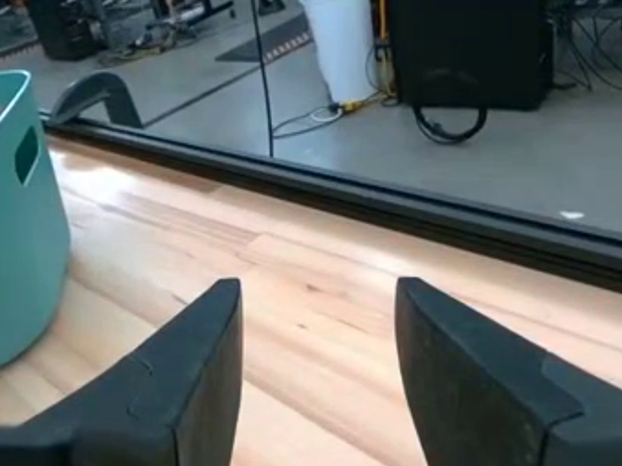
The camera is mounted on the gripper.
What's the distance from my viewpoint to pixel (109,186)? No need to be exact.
0.49 m

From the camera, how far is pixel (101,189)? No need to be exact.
0.49 m

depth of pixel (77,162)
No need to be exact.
0.55 m

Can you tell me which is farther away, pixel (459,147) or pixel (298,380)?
pixel (459,147)

